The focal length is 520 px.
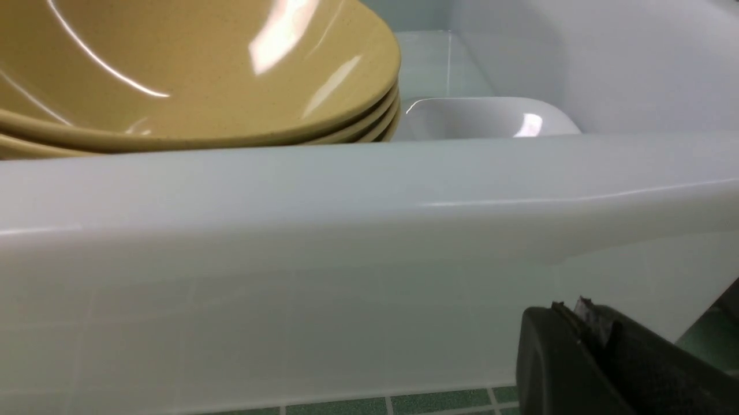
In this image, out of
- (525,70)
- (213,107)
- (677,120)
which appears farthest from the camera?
(525,70)

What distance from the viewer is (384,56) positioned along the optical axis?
283 millimetres

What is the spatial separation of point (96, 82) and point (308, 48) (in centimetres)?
12.8

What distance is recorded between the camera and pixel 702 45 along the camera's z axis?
247 millimetres

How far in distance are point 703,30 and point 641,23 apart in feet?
0.148

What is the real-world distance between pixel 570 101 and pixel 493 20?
0.164 meters

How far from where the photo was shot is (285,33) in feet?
1.135

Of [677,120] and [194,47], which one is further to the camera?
[194,47]

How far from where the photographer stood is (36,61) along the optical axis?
0.281m

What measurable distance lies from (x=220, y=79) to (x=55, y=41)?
93 mm

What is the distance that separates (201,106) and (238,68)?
0.038 m

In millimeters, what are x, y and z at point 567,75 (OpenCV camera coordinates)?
(135, -96, 363)

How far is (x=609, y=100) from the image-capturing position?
31.8 cm

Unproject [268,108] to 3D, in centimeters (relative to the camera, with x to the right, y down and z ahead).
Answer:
(-6.5, -6.6, 32.7)

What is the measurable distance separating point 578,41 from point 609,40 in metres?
0.036

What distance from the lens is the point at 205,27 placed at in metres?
0.345

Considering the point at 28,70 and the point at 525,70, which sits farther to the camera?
the point at 525,70

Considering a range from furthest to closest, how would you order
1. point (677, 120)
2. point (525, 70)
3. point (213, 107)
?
point (525, 70)
point (213, 107)
point (677, 120)

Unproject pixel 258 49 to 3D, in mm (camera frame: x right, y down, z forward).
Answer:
(-76, -110, 348)

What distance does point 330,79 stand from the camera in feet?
1.034

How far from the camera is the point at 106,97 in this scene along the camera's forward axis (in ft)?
1.017

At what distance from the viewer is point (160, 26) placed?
1.098ft

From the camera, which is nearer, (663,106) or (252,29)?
(663,106)
